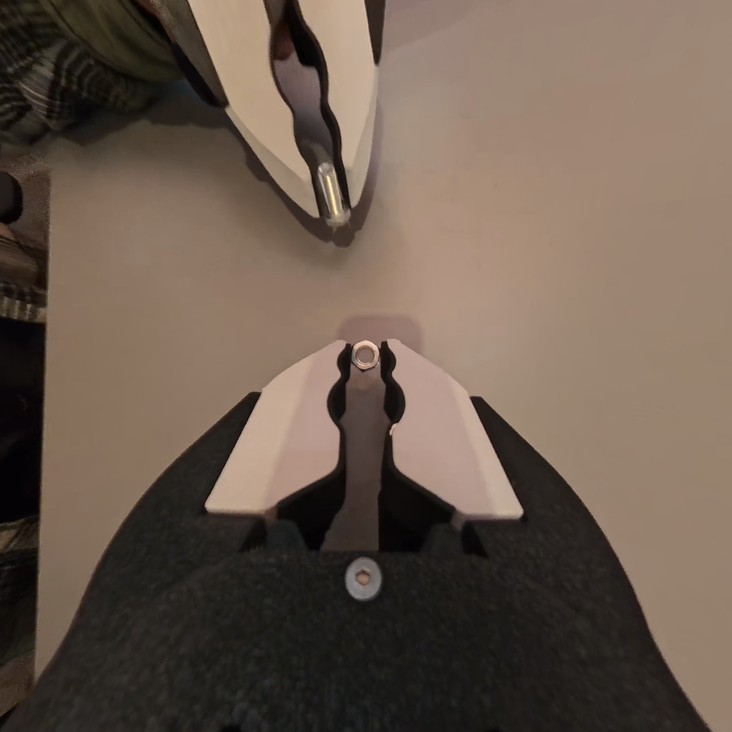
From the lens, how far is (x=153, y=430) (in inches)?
7.79

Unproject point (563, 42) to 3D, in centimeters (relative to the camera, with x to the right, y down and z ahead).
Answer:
(13.1, -21.5, 20.4)

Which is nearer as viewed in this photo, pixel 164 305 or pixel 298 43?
pixel 298 43

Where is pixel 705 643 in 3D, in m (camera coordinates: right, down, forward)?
(0.153, 0.125, 0.138)

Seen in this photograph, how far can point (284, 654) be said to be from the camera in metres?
0.041

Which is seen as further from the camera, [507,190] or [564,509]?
[507,190]

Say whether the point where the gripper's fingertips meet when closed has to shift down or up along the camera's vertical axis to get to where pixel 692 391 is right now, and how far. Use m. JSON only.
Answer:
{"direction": "down", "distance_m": 0.022}

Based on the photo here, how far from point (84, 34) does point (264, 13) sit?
0.482ft

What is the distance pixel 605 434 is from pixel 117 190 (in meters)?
0.370

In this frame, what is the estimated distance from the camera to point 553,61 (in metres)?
0.203

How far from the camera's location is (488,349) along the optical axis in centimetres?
17.6

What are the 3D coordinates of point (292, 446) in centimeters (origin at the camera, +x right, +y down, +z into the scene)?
(-1.8, 2.0, 7.7)

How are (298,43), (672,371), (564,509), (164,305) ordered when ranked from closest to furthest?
(564,509), (298,43), (672,371), (164,305)

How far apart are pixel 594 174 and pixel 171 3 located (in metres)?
0.221

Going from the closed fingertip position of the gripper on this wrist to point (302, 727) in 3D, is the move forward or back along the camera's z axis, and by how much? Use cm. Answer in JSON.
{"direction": "back", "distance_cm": 10.8}

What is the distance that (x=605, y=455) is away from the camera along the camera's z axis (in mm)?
158

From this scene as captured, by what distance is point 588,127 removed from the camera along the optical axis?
0.627 feet

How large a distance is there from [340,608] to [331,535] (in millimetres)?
138

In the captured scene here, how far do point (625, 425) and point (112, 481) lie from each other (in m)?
0.301

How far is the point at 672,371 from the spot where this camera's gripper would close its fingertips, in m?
0.161

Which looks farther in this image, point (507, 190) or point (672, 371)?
point (507, 190)

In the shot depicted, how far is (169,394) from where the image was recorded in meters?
0.201

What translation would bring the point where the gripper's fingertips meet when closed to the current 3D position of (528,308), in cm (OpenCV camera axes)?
(9.4, -2.4, 3.3)

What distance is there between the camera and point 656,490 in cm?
15.2

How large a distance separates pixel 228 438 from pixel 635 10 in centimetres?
34.9

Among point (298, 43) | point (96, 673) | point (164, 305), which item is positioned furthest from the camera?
point (164, 305)

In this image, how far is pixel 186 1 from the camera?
111 millimetres
